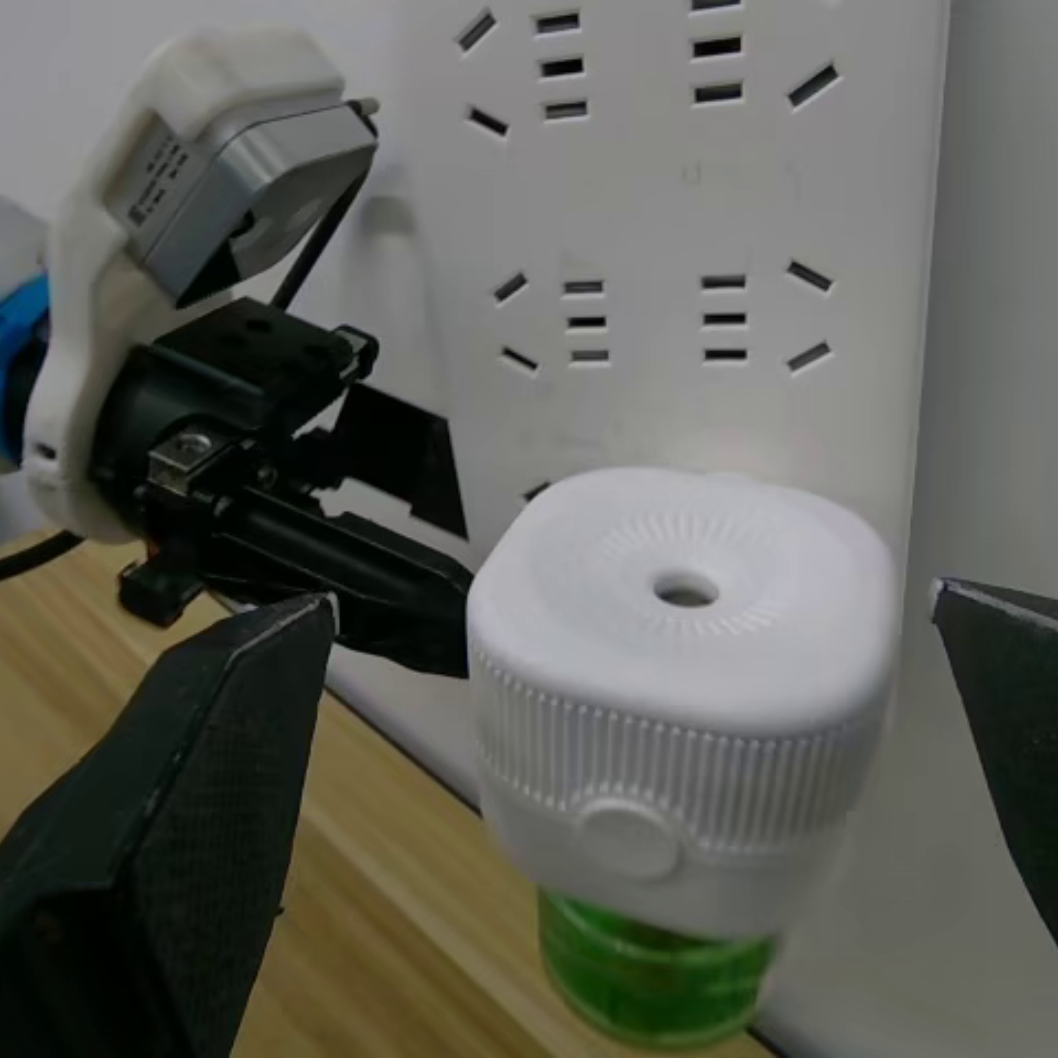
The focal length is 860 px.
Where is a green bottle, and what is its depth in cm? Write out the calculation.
Position in the image: (653, 984)
Edge pixels: (542, 956), (755, 1004)
Span in pixels = √((755 − 542)² + (1004 − 956)²) = 218 px
True span ≈ 3.4 cm
Depth = focal length × true span ÷ span in pixels = 860 × 3.4 ÷ 218 = 13.4 cm
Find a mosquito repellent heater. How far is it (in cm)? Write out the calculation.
Position in the image: (679, 662)
Edge pixels: (478, 726), (861, 786)
Span in pixels = √((861 − 478)² + (786 − 726)²) = 388 px
True span ≈ 4.8 cm
Depth = focal length × true span ÷ span in pixels = 860 × 4.8 ÷ 388 = 10.6 cm
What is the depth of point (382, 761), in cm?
44.3
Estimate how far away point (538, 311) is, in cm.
16.3
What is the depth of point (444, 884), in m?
0.388
